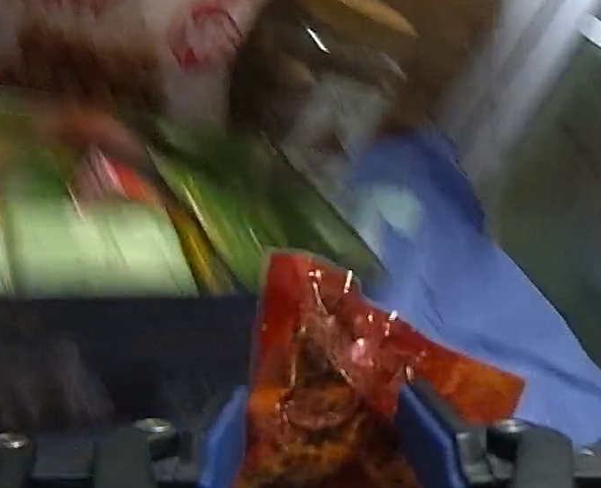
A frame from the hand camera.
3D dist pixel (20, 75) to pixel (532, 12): 50.2 cm
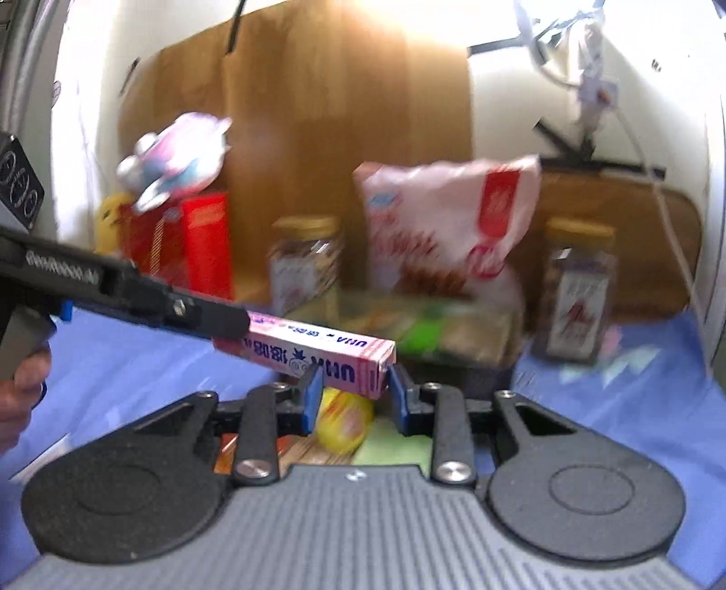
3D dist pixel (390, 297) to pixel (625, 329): 34.7 cm
